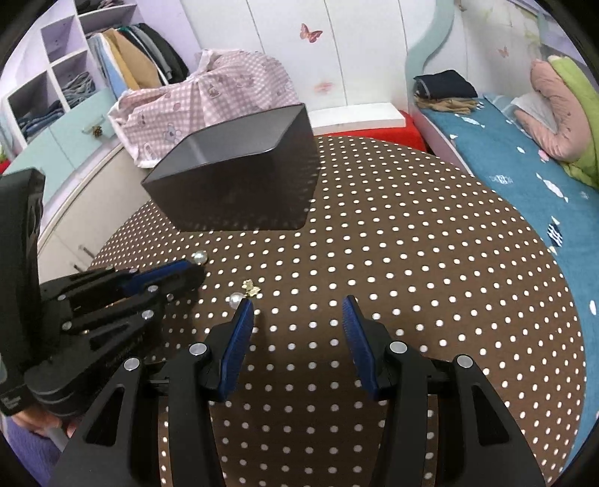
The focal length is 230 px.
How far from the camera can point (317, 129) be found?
1.031m

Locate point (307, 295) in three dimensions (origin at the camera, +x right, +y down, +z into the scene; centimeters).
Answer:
(0.8, 2.8, 13.8)

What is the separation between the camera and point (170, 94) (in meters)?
0.540

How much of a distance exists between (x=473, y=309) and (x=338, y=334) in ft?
0.265

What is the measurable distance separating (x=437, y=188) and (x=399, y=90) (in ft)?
4.312

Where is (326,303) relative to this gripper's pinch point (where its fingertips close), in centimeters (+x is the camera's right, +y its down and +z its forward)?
(1.7, -0.5, 0.2)

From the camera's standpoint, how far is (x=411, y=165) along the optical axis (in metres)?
0.187

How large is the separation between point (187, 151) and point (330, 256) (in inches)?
6.33

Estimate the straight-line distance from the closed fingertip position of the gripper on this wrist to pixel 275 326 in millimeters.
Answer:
16

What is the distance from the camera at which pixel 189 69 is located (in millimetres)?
935

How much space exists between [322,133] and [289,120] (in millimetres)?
1019

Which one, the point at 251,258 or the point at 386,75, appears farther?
the point at 386,75

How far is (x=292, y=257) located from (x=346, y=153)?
0.448 ft

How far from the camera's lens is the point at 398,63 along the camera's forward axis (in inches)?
34.53

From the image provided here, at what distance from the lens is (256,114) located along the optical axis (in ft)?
0.634

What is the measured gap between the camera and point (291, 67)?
3.300 feet

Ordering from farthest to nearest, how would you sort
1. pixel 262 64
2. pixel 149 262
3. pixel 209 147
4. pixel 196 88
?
pixel 262 64 → pixel 196 88 → pixel 149 262 → pixel 209 147

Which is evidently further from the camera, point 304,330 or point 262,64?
point 262,64

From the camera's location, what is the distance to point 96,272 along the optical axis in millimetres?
126

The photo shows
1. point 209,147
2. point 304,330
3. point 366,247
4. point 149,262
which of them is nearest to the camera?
point 304,330

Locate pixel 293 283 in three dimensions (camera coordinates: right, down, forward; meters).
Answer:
(-0.001, 0.021, 0.146)

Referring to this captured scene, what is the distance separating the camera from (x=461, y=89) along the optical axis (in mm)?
700

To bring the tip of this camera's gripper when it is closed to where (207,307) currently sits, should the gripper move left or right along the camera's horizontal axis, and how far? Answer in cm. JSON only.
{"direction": "left", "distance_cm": 6.3}

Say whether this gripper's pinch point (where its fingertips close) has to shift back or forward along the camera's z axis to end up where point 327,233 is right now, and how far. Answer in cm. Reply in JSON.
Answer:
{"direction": "forward", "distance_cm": 3.5}

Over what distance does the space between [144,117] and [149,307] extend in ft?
2.735

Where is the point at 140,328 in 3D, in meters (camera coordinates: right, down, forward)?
(-0.073, 0.038, 0.088)

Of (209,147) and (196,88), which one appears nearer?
(209,147)
